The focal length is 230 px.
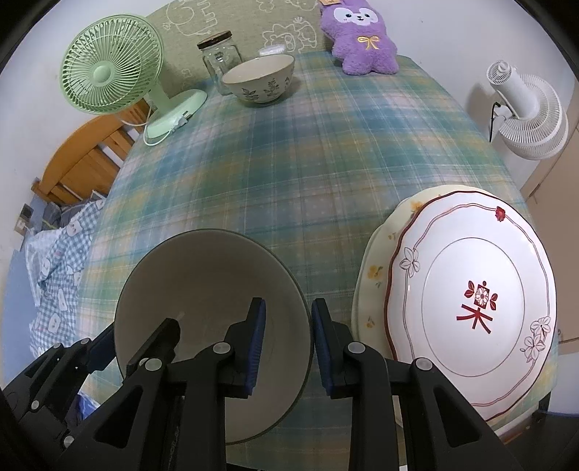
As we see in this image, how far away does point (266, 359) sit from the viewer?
0.436 ft

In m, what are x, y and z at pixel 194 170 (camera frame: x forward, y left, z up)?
(0.302, 0.139, 0.097)

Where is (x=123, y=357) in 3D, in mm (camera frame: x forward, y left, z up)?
(93, 101, -72)

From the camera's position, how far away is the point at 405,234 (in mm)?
140

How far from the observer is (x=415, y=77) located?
319 millimetres

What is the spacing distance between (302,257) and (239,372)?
0.476 feet

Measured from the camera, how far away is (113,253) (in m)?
0.274

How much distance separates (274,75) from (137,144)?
1.234ft

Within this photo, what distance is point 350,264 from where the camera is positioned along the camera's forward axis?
19.3 cm

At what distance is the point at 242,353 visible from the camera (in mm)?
73

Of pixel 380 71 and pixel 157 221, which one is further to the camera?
pixel 380 71

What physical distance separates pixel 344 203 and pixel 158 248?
0.173m

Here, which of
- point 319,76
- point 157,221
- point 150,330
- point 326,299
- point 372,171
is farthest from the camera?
point 319,76

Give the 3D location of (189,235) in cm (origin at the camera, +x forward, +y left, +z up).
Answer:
(13.3, 6.3, 0.0)

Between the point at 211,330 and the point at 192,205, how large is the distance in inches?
6.88

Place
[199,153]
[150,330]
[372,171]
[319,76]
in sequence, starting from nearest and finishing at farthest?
[150,330], [372,171], [199,153], [319,76]

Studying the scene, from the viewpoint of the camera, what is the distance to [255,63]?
32.5 centimetres

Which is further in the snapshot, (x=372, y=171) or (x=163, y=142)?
(x=163, y=142)

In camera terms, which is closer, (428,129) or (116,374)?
(116,374)

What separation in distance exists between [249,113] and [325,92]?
0.135 meters

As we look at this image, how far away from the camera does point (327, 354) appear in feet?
0.247

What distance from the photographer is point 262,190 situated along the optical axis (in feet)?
0.828

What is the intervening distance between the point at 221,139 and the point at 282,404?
1.140 feet
